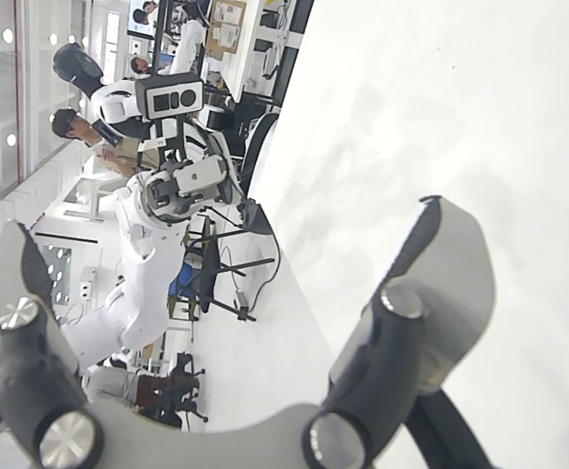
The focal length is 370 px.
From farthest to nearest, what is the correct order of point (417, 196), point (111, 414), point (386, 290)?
point (417, 196) → point (386, 290) → point (111, 414)

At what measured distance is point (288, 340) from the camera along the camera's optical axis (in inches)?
91.90

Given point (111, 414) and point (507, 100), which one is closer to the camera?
point (111, 414)

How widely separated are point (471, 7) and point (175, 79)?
244 millimetres

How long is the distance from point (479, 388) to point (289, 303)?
2.167 m

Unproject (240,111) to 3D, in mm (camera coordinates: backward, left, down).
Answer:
(-2599, 334, -941)

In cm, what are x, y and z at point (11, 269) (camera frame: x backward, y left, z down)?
(-8.5, 7.6, 1.0)

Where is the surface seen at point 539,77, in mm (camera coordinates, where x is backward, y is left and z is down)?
(-221, -139, -89)

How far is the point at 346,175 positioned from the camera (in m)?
0.399

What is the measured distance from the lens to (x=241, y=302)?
3.262m

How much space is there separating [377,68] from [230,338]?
344.1 cm

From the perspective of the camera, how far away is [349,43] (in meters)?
0.430

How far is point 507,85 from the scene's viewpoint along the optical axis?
0.784ft

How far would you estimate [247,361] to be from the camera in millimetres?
3018

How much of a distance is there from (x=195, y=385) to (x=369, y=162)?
462.1 centimetres

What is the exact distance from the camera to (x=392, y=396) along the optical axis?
0.069 metres

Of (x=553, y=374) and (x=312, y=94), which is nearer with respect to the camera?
(x=553, y=374)

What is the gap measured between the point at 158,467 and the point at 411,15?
38.3 centimetres

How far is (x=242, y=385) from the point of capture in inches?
120.92

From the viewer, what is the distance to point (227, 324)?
367.7 centimetres

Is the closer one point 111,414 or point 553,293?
point 111,414

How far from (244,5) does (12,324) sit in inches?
68.64

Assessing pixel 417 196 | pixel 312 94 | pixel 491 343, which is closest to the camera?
pixel 491 343
